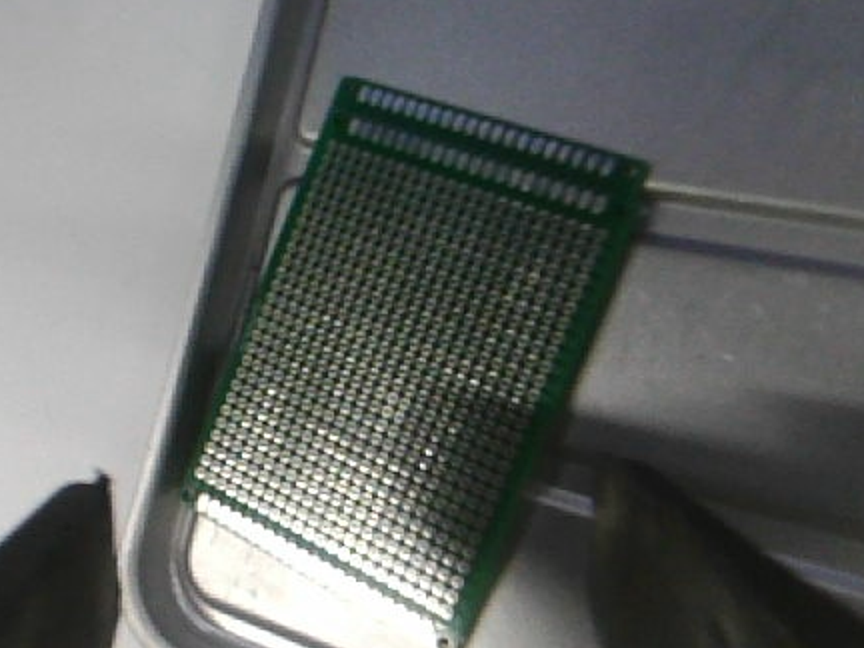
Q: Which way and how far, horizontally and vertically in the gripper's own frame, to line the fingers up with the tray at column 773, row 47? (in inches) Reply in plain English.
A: Move 2.7 inches right and 1.9 inches up.
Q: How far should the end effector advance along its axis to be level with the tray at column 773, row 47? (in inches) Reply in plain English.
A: Still 2.6 inches.
